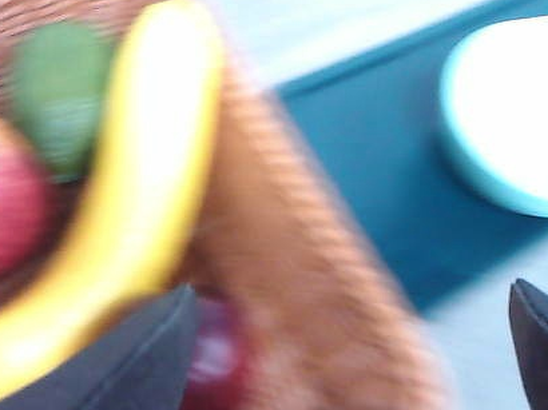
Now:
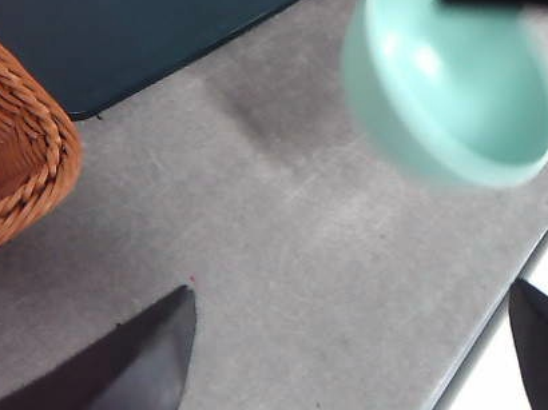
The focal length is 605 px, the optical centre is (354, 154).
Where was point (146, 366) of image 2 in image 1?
on the gripper
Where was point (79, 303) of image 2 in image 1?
out of view
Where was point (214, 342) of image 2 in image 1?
out of view
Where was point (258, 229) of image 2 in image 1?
out of view
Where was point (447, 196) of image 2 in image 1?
out of view
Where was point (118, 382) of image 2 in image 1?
on the gripper
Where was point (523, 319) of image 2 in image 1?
on the gripper
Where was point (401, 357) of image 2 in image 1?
out of view
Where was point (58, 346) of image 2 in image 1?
out of view
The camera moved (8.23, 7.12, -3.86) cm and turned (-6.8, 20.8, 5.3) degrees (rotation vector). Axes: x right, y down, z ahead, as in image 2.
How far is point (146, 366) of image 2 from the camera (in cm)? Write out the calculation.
In image 1: it moves with the camera, so can't triangulate
Depth by eye ≈ 9.8 cm
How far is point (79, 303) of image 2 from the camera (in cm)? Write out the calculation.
In image 1: out of view, so can't triangulate
Depth by eye ≈ 30.7 cm
